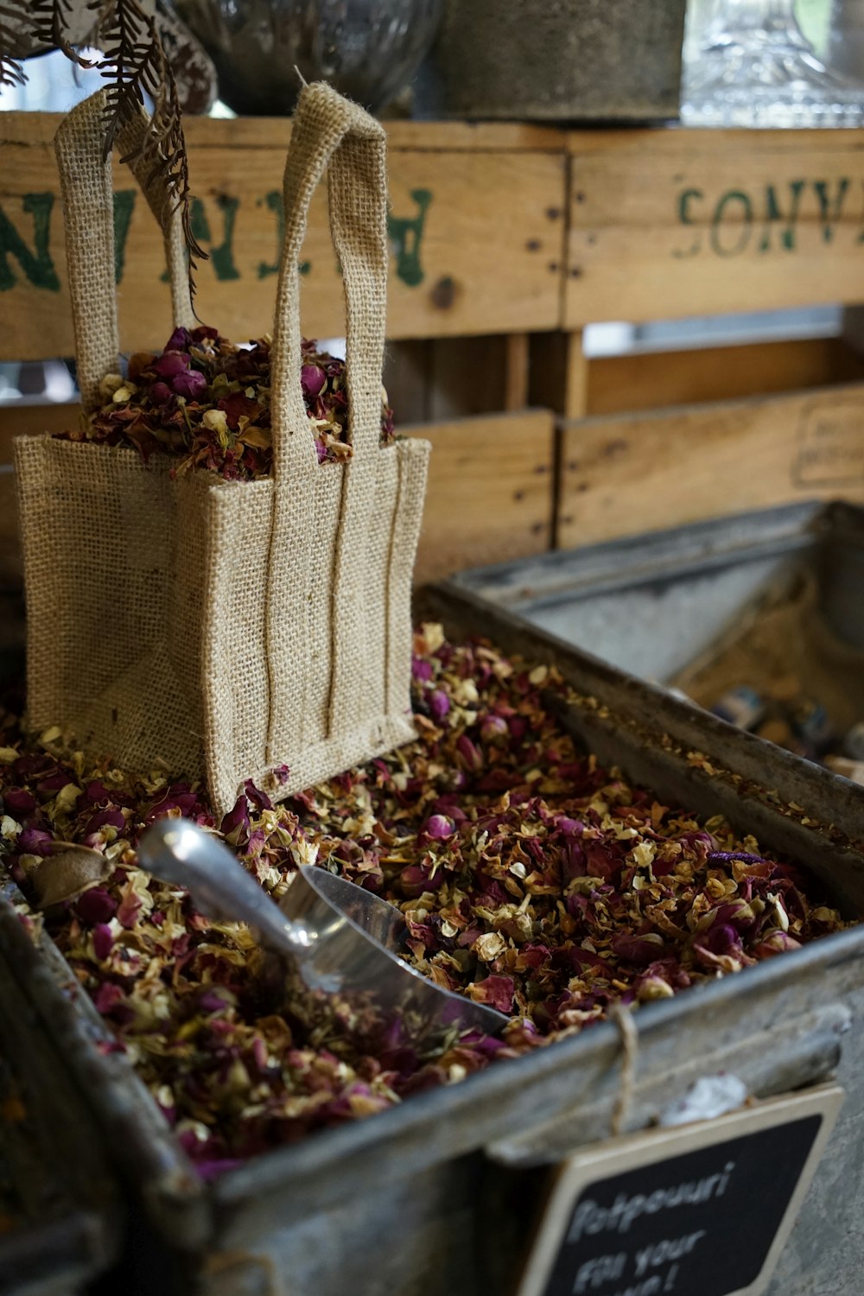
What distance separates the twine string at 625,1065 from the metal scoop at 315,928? 0.122 metres
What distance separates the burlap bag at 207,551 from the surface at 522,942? 0.188 metres
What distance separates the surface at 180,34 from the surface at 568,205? 0.246 metres
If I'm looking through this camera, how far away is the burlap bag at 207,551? 0.658 metres
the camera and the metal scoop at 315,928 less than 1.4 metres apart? yes
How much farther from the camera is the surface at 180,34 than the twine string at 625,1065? 0.259 metres
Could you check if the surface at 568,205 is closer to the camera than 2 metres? yes
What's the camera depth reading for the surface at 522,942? 0.679 metres
